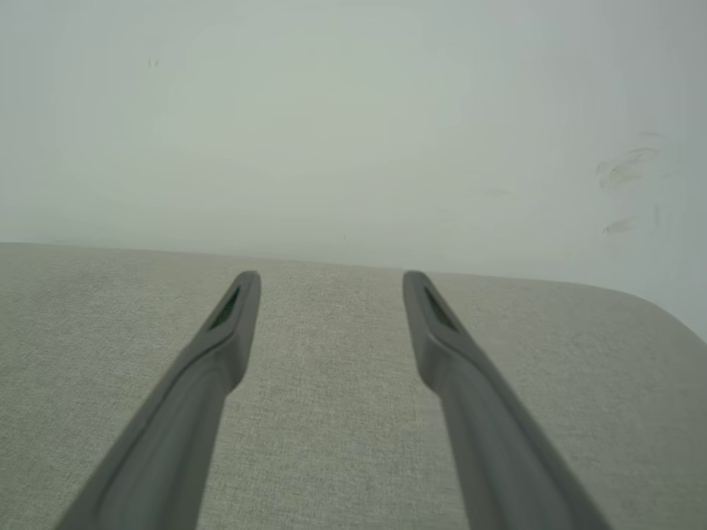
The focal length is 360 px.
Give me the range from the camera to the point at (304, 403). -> The range from the camera to the point at (304, 403) is 0.263 m.
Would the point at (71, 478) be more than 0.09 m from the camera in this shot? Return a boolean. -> true
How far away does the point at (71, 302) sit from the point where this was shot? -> Measured from the camera, the point at (71, 302) is 0.360 m away.
